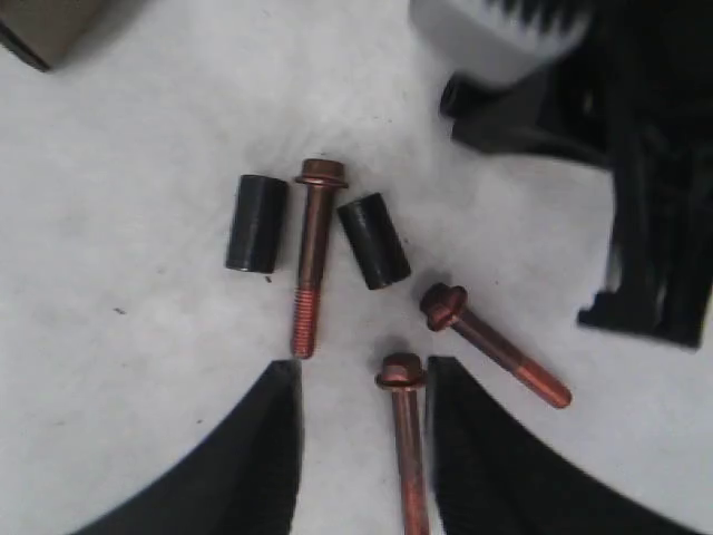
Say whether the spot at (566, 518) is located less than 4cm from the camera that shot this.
No
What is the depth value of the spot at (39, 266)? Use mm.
Close to 197mm.
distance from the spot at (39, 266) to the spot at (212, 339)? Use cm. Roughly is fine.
Best guess: 7cm.
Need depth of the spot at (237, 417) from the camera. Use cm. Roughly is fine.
9cm or so.
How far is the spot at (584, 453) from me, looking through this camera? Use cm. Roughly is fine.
It's about 24cm away.
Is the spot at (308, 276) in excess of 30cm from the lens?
No
